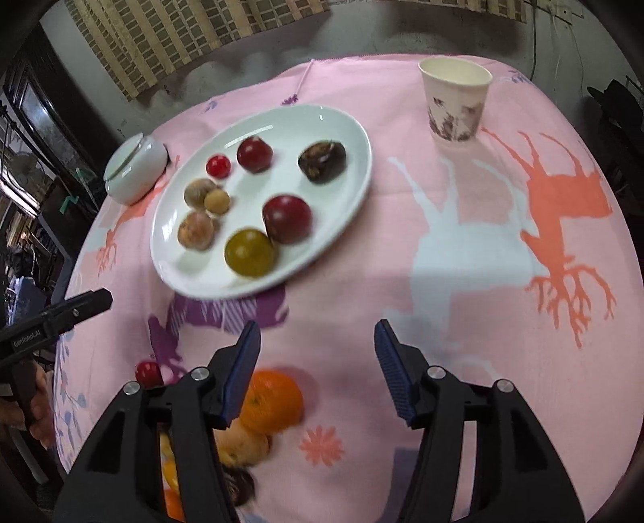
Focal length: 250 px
Euclidean the pale lidded ceramic jar @ x=134, y=169–the lone small red fruit @ x=148, y=373 (inches) ... 12.7
distant one of the pale lidded ceramic jar @ x=134, y=169, the white oval plate @ x=345, y=136 ... pale lidded ceramic jar
front-most of the lone small red fruit @ x=148, y=373, the orange @ x=273, y=401 ... orange
front-most of the paper cup @ x=457, y=100, the point at x=325, y=113 ... paper cup @ x=457, y=100
Euclidean the paper cup @ x=457, y=100–the white oval plate @ x=345, y=136 (inches) ... 4.7
depth at the point at x=336, y=99 (inches) ... 11.2
the point at x=459, y=216 camera depth (inches) ... 6.9
